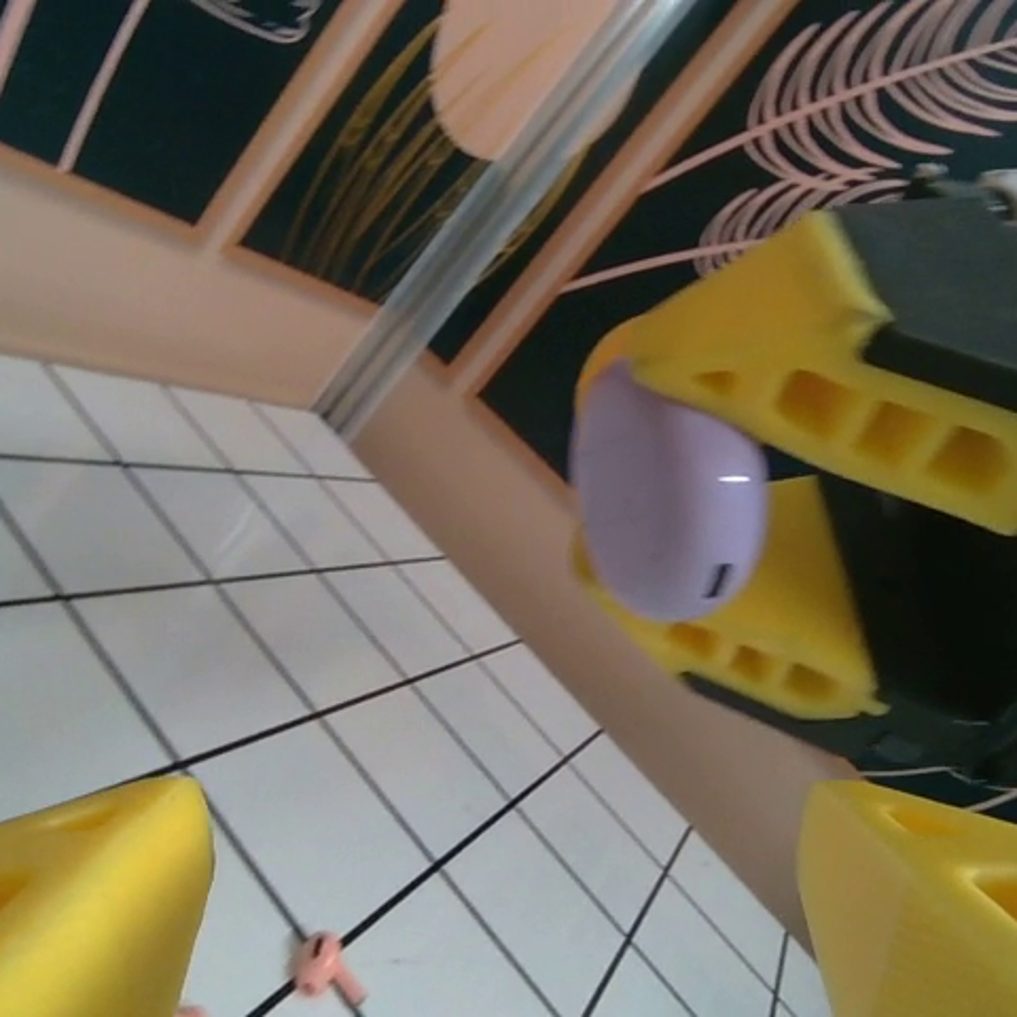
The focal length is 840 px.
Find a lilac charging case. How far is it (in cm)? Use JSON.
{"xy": [668, 477], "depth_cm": 13.4}
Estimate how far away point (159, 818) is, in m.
0.08
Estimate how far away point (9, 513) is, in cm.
40.8
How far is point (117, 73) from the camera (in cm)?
47.5
